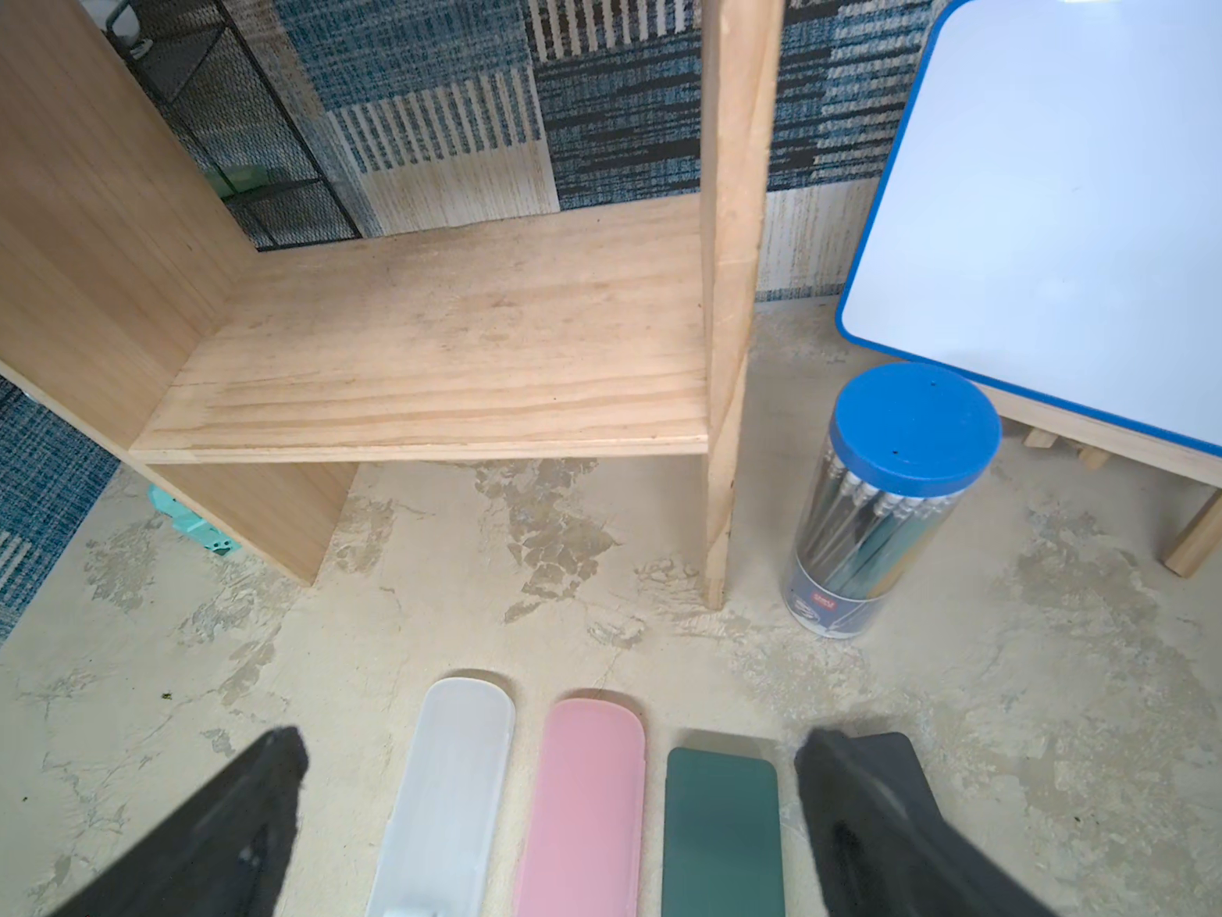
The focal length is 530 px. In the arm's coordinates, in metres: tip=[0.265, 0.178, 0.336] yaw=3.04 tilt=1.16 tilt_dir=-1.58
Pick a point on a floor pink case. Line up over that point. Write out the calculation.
Floor pink case: pixel (578, 873)
Going straight down, the gripper lands at: (659, 880)
Error right in the image ≈ -0.055 m
Error up in the image ≈ 0.004 m
Image right, in the arm's axes = (cos(yaw), sin(yaw)) = (cos(3.04), sin(3.04)) = (-0.995, 0.101)
Image up, in the arm's axes = (-sin(yaw), cos(yaw)) = (-0.101, -0.995)
Move = error right * image right + error up * image up = -0.055 * (-0.995, 0.101) + 0.004 * (-0.101, -0.995) = (0.054, -0.010) m
New position = tip + move = (0.265, 0.178) + (0.054, -0.010) = (0.319, 0.168) m
Distance to move = sqrt(0.054^2 + (-0.010)^2) = 0.055 m
Lined up to begin with (within 0.02 m)? 0.055 >= 0.02, so no
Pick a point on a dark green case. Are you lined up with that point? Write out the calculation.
Dark green case: pixel (724, 861)
Going straight down, the gripper lands at: (659, 880)
Error right in the image ≈ 0.040 m
Error up in the image ≈ 0.009 m
Image right, in the arm's axes = (cos(yaw), sin(yaw)) = (cos(3.04), sin(3.04)) = (-0.995, 0.101)
Image up, in the arm's axes = (-sin(yaw), cos(yaw)) = (-0.101, -0.995)
Move = error right * image right + error up * image up = 0.040 * (-0.995, 0.101) + 0.009 * (-0.101, -0.995) = (-0.041, -0.005) m
New position = tip + move = (0.265, 0.178) + (-0.041, -0.005) = (0.224, 0.173) m
Distance to move = sqrt((-0.041)^2 + (-0.005)^2) = 0.041 m
Lined up (within 0.02 m)? 0.041 >= 0.02, so no
